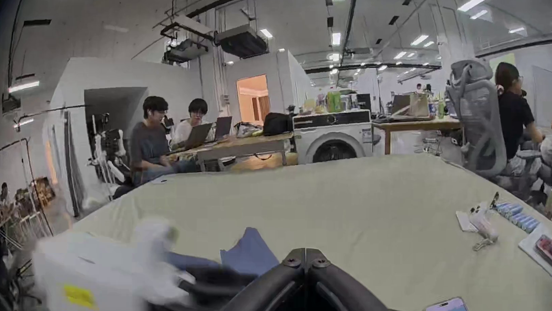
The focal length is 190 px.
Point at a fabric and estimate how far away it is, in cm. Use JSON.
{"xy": [148, 143], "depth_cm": 140.2}
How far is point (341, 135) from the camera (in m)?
1.404
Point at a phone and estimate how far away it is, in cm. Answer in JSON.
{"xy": [438, 308], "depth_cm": 19.4}
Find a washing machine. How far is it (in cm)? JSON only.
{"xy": [333, 136], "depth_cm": 141.3}
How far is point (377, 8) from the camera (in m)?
5.656
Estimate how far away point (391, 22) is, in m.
6.409
